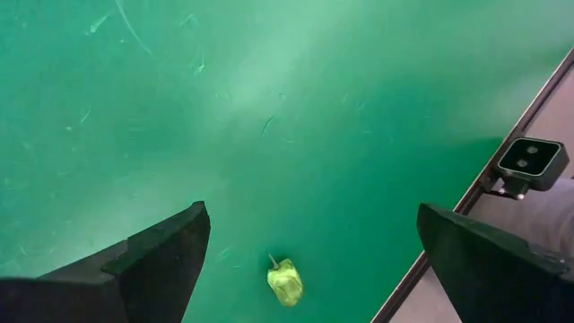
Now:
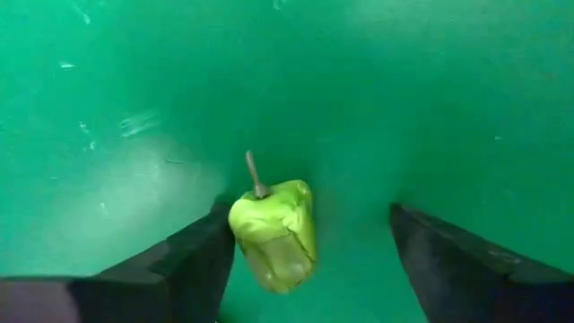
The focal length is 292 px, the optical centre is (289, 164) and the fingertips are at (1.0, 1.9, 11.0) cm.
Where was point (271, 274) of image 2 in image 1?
[288, 298]
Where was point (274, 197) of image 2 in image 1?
[282, 267]
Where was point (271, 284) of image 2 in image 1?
[287, 303]
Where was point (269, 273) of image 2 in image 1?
[287, 298]
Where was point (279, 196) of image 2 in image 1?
[284, 266]
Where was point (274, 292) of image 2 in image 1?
[288, 306]
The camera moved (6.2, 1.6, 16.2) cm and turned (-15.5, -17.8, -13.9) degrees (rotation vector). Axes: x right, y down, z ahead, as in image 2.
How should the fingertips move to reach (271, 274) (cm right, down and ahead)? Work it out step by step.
Same point in image 1: (288, 298)
Lens distortion: small
With the camera's turn undone = (288, 298) rotated by (15.5, 17.8, 13.9) degrees = (355, 221)
Shift in x = 355 - 271 = 84 px
Pixels from centre = 355 - 289 = 66 px
Depth = (focal length · move right - pixels from centre · move ahead) / shift = (292 · 6.2 - 66 · 16.2) / 84 = (1810.4 - 1069.2) / 84 = 741.2 / 84 = 8.8 cm
Right of the camera = (x - centre x) · depth / focal length = (271 - 289) · 8.8 / 292 = -0.5 cm
Down from the camera = (y - centre y) · depth / focal length = (274 - 164) · 8.8 / 292 = 3.3 cm
Offset = (right, down, depth) - fingertips = (-0.5, 3.3, 8.8) - (1.0, 1.9, 11.0) = (-1.5, 1.4, -2.2) cm
Between the fingers? maybe
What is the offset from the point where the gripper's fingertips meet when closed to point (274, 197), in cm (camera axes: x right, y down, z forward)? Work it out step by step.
Same point in image 1: (282, 267)
Lens distortion: small
With the camera's turn undone = (282, 267) rotated by (15.5, 17.8, 13.9) degrees = (358, 192)
Shift in x = 358 - 274 = 84 px
Pixels from centre = 358 - 289 = 69 px
Depth = (focal length · move right - pixels from centre · move ahead) / shift = (292 · 6.2 - 69 · 16.2) / 84 = (1810.4 - 1117.8) / 84 = 692.6 / 84 = 8.2 cm
Right of the camera = (x - centre x) · depth / focal length = (274 - 289) · 8.2 / 292 = -0.4 cm
Down from the camera = (y - centre y) · depth / focal length = (197 - 164) · 8.2 / 292 = 0.9 cm
Offset = (right, down, depth) - fingertips = (-0.4, 0.9, 8.2) - (1.0, 1.9, 11.0) = (-1.4, -1.0, -2.8) cm
Between the fingers? no
